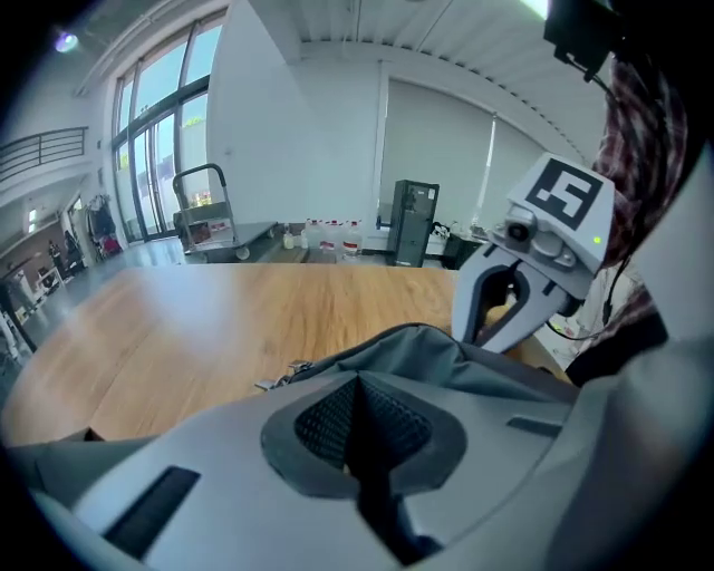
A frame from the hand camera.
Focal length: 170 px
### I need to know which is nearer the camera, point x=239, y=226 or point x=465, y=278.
point x=465, y=278

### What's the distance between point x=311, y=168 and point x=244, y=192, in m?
0.99 meters

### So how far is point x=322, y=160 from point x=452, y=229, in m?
2.15 meters

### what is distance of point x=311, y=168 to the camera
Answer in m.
1.85 meters

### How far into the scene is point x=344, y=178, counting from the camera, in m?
1.95 meters

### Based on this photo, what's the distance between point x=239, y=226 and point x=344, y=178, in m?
1.51 meters

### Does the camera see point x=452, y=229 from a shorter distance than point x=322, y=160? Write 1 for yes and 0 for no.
0

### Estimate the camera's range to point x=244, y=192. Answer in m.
1.90 meters

